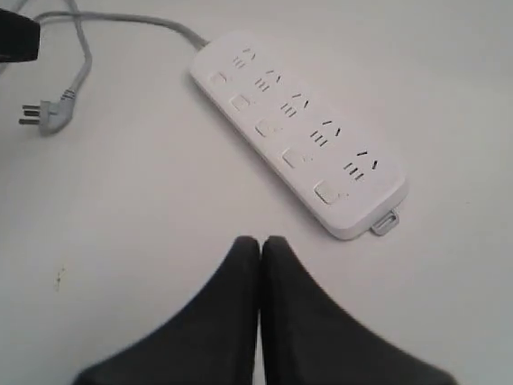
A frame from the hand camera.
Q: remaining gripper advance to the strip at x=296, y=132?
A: Approximately 23.8 cm
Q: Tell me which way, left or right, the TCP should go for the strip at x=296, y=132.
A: Right
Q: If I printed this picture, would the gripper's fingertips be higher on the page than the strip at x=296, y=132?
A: No
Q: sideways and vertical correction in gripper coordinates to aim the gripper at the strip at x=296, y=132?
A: Right by 3.5 cm and down by 2.4 cm
